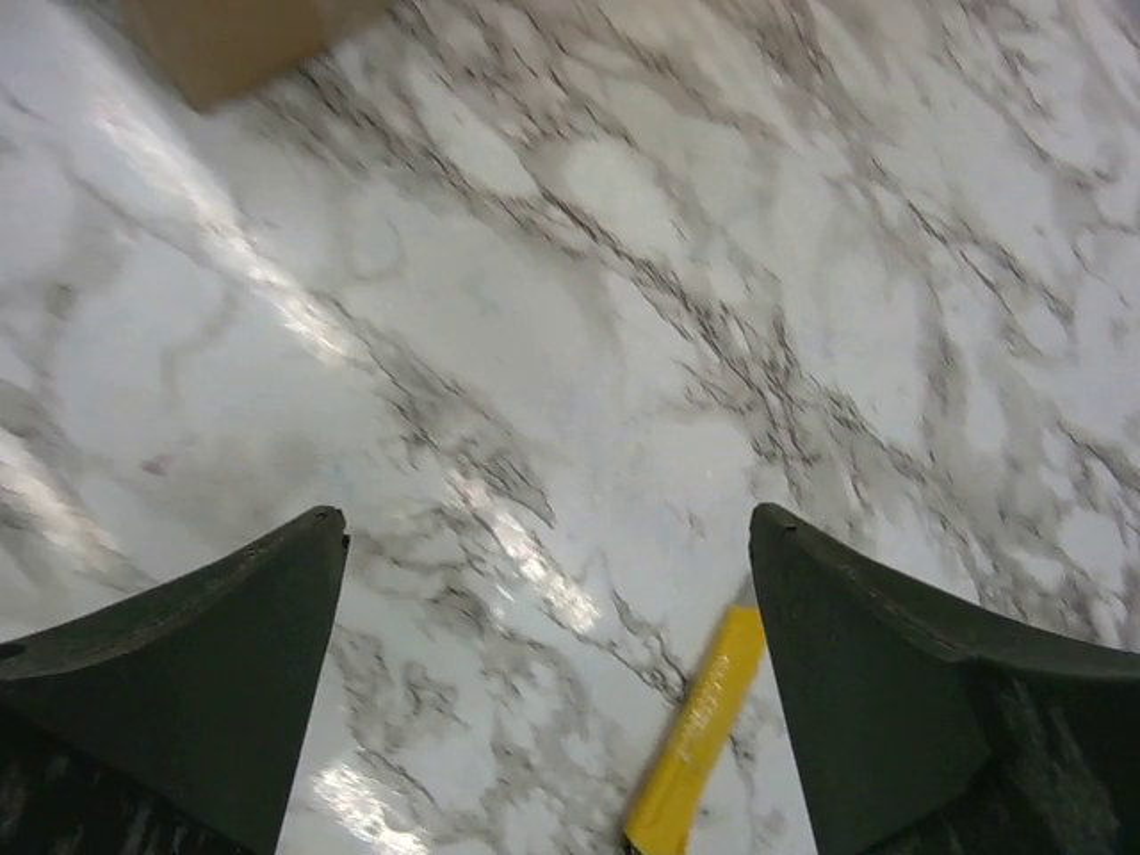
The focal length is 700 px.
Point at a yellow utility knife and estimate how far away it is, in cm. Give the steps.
Position in the image: (663, 814)
Edge pixels: (682, 712), (730, 731)
Apparent size = √((730 − 682)² + (731 − 712)²) = 52 px
Real size ≈ 2.3 cm
Distance from the camera = focal length × real size / apparent size = 700 × 2.3 / 52 = 31.0 cm
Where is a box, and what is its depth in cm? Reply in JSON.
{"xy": [219, 48], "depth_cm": 25.0}
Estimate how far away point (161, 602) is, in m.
0.095
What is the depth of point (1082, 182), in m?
0.418
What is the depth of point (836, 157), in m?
0.364
